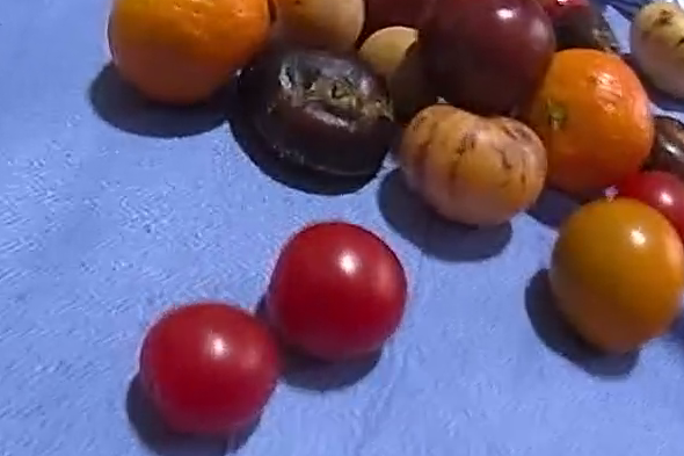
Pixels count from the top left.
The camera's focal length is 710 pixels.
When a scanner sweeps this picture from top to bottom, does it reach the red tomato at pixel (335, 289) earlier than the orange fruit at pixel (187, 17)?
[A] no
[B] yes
A
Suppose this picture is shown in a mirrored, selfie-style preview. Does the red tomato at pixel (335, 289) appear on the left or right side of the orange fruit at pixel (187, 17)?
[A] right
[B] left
B
